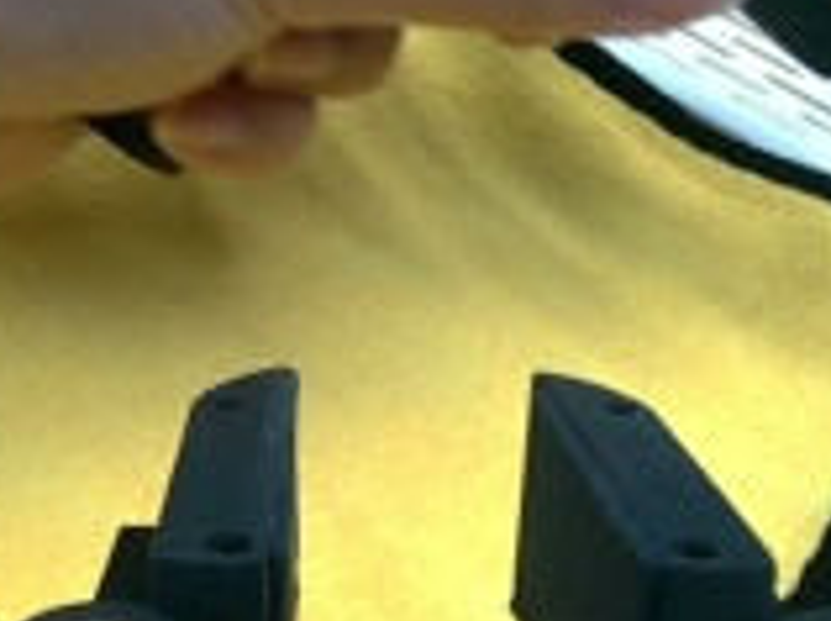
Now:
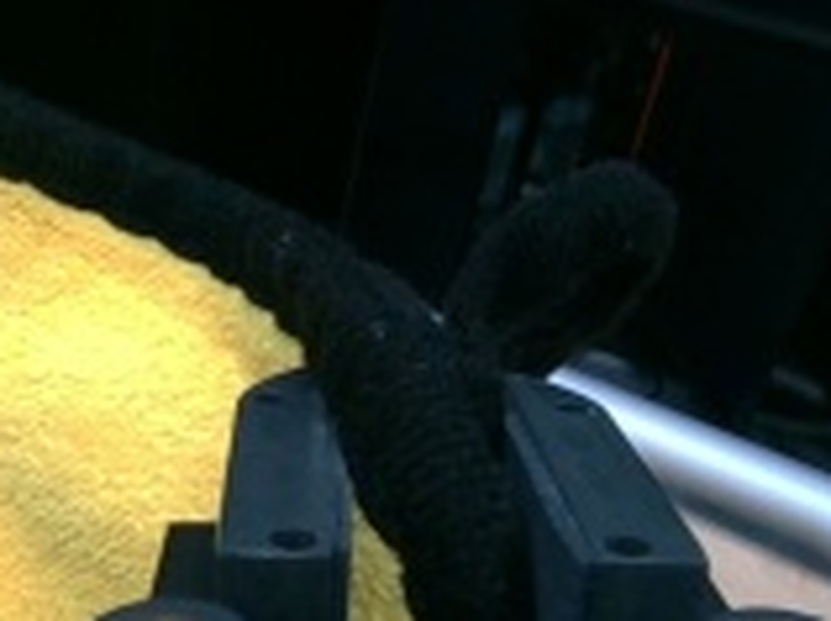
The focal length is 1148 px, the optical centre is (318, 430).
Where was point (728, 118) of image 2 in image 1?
out of view
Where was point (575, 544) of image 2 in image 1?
on the gripper
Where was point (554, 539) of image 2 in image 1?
on the gripper
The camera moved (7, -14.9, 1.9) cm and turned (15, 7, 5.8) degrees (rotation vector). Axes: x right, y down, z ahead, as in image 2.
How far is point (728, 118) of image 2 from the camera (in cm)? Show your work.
In image 1: out of view, so can't triangulate
Depth ≈ 167.3 cm
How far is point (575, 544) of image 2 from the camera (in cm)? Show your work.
In image 1: it moves with the camera, so can't triangulate
Depth ≈ 7.5 cm
